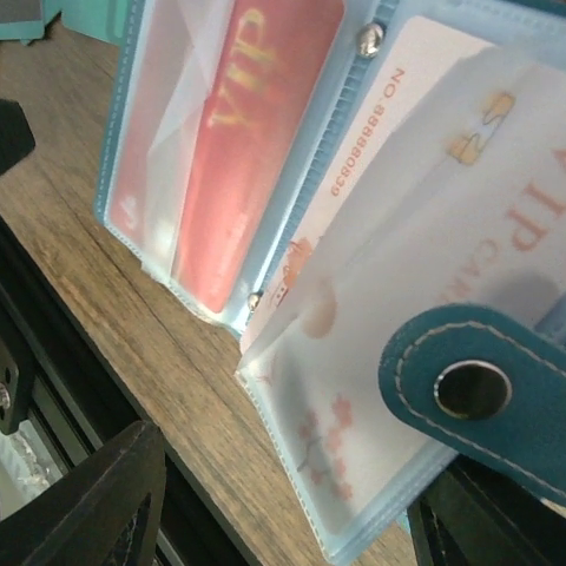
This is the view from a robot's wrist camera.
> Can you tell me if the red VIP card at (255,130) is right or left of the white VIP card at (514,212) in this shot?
Left
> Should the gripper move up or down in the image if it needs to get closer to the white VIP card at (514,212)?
Up
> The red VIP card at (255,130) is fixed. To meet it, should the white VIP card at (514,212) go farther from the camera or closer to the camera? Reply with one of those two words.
Farther
